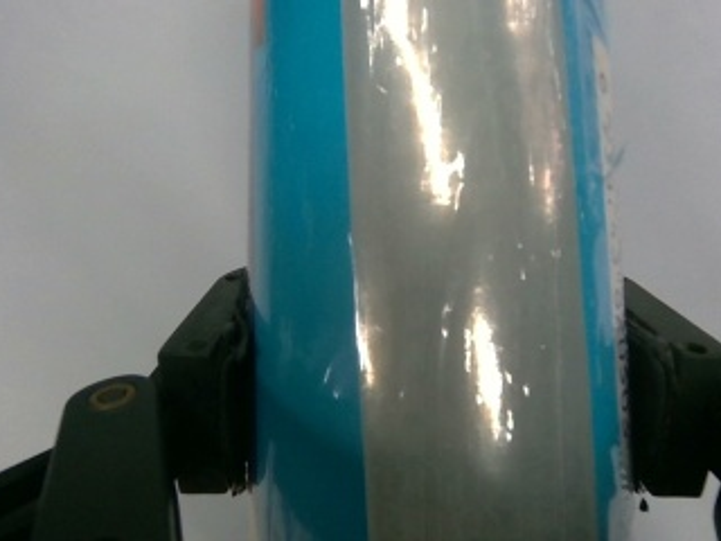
**Question:** Is the spot at 431,271 less than 15cm away from where the picture was taken? Return JSON.
**Answer:** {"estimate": true}

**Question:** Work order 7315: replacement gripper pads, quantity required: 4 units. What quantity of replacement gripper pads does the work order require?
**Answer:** The work order requires 4 units of replacement gripper pads.

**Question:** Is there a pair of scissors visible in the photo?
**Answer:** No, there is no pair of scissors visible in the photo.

**Question:** How much extra distance from the camera does the point at 48,375 have compared with the point at 109,476? Use cm. A rough figure will do. Return JSON.
**Answer:** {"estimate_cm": 12}

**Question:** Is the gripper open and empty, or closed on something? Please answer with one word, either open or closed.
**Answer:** Closed

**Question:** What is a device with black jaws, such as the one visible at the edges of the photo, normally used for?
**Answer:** It is normally used for grasping and holding objects.

